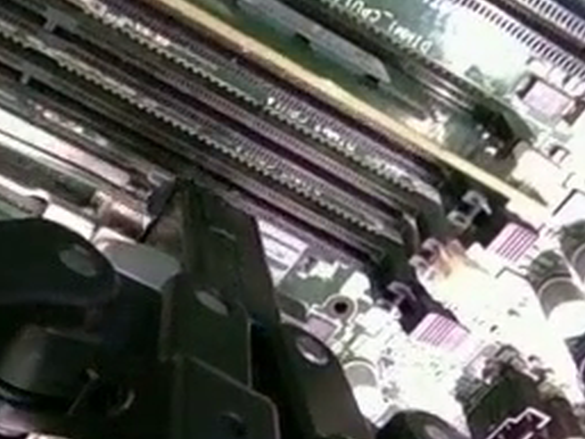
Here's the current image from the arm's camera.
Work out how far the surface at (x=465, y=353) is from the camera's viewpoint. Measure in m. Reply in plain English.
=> From the lens, the surface at (x=465, y=353) is about 0.19 m away.
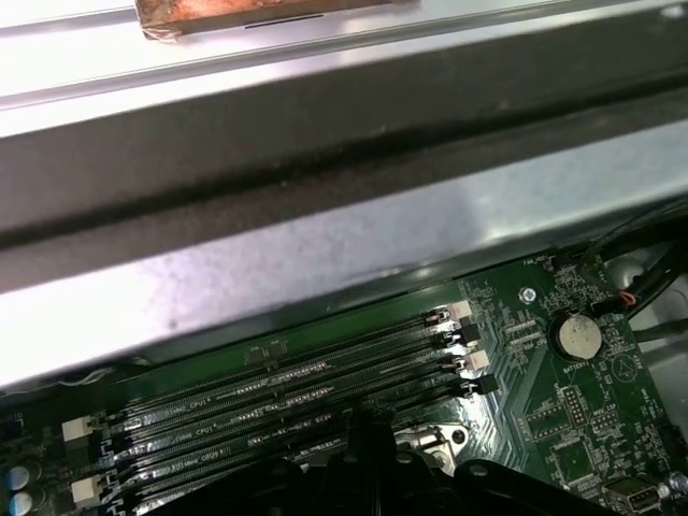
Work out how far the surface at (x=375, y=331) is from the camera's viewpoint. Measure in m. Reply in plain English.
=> From the lens, the surface at (x=375, y=331) is about 0.18 m away.
